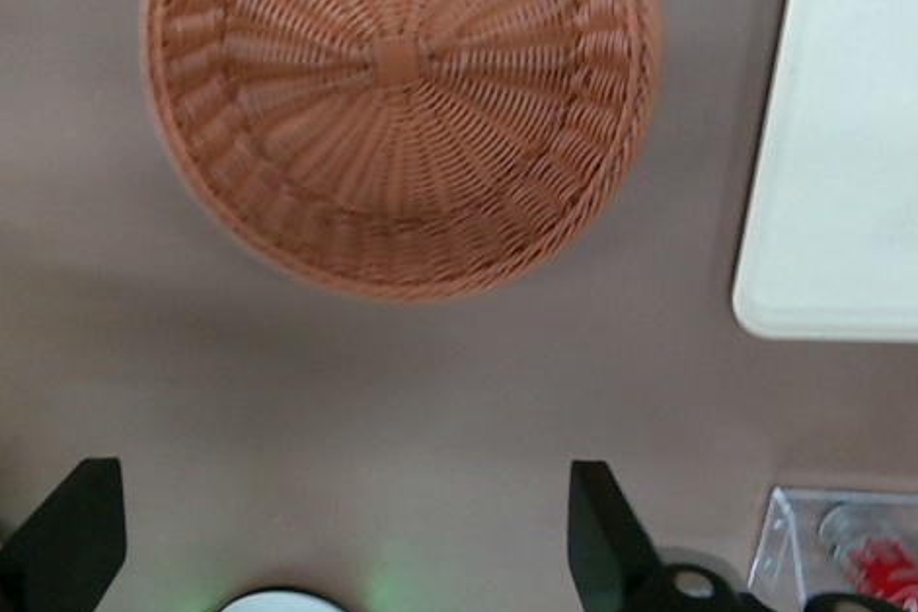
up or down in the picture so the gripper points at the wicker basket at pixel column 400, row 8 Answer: up
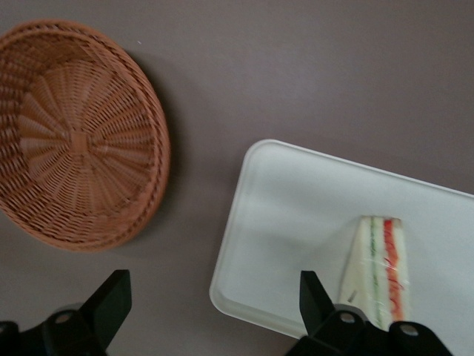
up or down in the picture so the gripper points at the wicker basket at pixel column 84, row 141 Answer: up
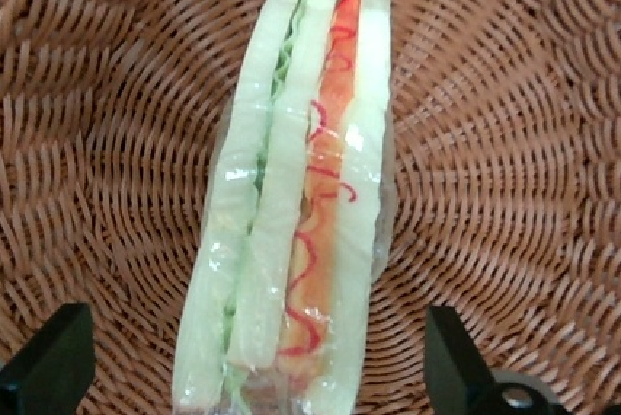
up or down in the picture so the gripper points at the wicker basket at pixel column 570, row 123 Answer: up
